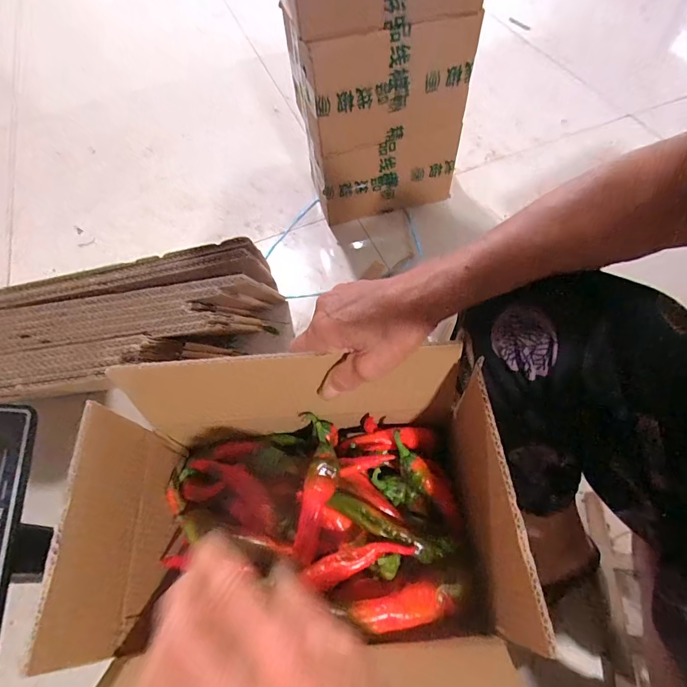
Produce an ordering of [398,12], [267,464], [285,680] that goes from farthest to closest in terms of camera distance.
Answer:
[398,12] > [267,464] > [285,680]

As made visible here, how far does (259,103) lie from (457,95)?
1.861 feet

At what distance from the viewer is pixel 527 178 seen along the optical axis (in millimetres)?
869

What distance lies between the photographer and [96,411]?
1.009 ft

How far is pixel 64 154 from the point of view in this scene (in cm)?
101.3

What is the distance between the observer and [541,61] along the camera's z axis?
3.240 feet

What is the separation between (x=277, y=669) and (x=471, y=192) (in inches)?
34.22

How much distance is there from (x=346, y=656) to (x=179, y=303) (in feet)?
1.130

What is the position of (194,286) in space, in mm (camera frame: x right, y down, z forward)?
(-161, -62, 432)

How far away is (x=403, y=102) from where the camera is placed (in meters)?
0.648

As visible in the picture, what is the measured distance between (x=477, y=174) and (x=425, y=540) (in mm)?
782

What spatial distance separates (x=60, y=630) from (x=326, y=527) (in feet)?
0.627

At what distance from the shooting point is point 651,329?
0.324m

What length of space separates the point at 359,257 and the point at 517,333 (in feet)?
1.942

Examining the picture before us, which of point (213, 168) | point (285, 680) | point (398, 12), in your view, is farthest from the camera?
point (213, 168)

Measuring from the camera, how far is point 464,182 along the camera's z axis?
2.794 feet

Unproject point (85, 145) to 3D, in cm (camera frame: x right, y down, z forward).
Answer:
(-66.4, -51.0, 103.2)

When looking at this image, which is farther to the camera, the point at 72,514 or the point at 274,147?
the point at 274,147

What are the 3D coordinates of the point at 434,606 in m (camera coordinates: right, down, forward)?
(0.068, 0.196, 0.299)

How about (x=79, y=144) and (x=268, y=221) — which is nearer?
(x=268, y=221)

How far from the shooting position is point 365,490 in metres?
0.358

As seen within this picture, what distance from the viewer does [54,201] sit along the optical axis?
3.155ft

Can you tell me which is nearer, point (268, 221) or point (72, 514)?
point (72, 514)
